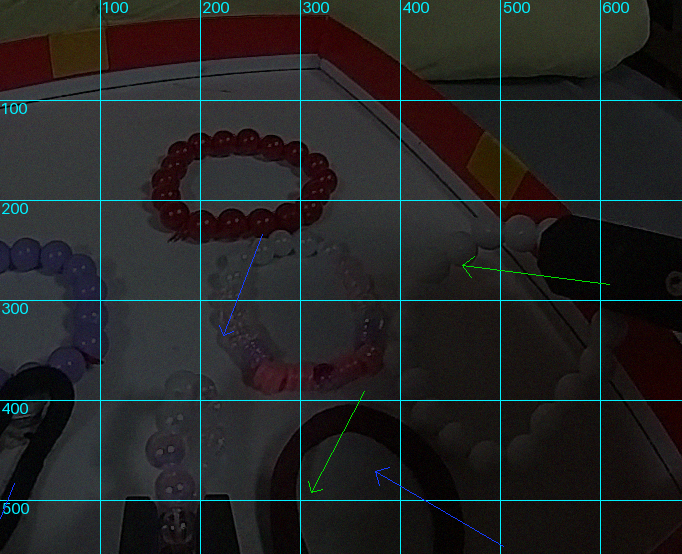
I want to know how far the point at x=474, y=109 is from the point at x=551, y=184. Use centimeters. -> 7.1
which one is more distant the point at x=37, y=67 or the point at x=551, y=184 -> point at x=551, y=184
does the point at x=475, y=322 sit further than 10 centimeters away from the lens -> yes
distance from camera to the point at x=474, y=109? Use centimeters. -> 34.1
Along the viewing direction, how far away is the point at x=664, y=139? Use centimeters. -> 40.4
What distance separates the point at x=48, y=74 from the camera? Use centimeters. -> 23.4
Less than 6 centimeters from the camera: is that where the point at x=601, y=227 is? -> no
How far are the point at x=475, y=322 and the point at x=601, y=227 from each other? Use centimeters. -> 6.5
